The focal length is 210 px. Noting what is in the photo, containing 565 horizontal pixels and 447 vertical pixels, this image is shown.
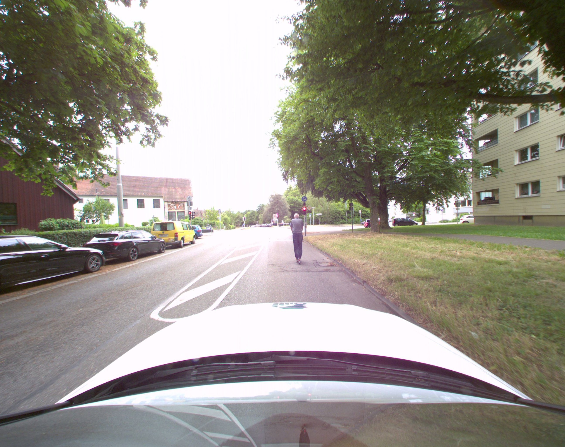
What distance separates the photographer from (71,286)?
5669 millimetres

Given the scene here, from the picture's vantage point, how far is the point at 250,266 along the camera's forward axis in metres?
7.52

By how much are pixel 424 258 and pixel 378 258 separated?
1.20 metres

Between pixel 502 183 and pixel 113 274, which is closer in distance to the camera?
pixel 113 274

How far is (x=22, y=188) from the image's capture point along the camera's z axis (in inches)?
540

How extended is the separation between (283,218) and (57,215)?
53.3m

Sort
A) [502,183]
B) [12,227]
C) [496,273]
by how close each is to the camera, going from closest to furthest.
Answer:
[496,273], [12,227], [502,183]

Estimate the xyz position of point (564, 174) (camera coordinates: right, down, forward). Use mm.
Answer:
(3847, -651, 2922)

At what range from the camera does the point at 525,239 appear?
9.11m

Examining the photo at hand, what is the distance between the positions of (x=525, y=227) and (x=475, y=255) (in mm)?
13056

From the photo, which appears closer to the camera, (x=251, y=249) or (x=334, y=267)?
(x=334, y=267)

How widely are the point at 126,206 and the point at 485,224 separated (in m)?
62.5

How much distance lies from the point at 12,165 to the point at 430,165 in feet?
72.6

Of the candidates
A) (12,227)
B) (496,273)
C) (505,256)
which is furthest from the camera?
(12,227)

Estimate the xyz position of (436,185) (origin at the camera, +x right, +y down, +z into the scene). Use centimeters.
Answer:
(1360, -325, 1912)

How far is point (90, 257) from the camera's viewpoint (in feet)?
24.5

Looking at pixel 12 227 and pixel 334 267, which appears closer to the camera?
pixel 334 267

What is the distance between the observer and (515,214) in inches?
679

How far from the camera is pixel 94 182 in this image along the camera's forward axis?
10008 mm

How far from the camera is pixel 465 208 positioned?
4215 cm

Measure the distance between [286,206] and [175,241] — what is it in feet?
161

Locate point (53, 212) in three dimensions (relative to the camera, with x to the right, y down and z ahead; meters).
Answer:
(-16.22, -0.67, 14.72)

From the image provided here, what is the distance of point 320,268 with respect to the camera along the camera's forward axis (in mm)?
7023
